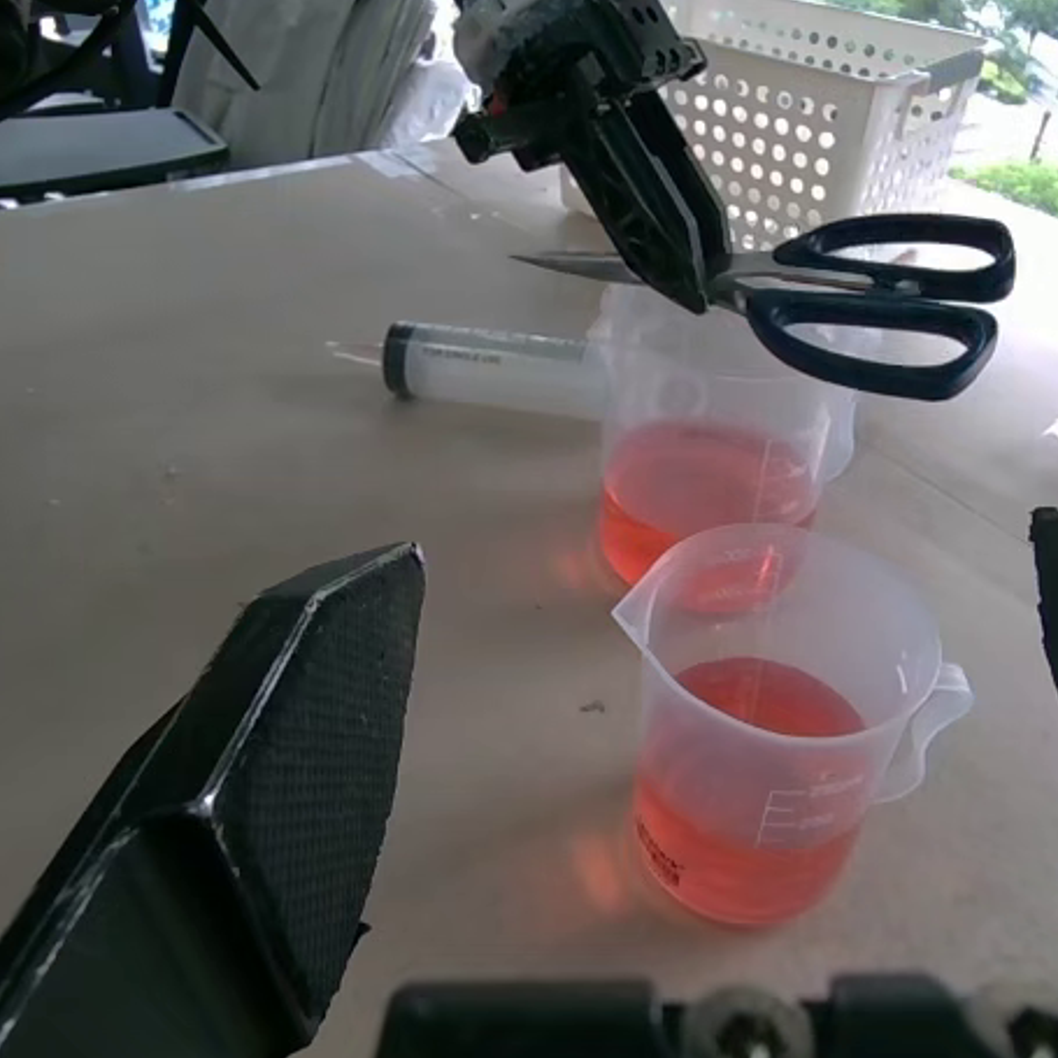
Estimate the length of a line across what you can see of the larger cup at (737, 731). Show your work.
Actual size ≈ 10.5 cm
Edge pixels: (639, 845), (882, 563)
Size in pixels = √((882 − 639)² + (845 − 563)²) = 372 px
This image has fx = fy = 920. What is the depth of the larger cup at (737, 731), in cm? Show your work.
Depth = focal length × actual size / size in pixels = 920 × 10.5 / 372 = 26.0 cm
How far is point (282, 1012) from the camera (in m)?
0.066
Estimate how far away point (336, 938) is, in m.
0.073
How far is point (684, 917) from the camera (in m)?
0.258
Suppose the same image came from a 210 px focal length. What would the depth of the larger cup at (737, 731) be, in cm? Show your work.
Depth = focal length × actual size / size in pixels = 210 × 10.5 / 372 = 5.9 cm
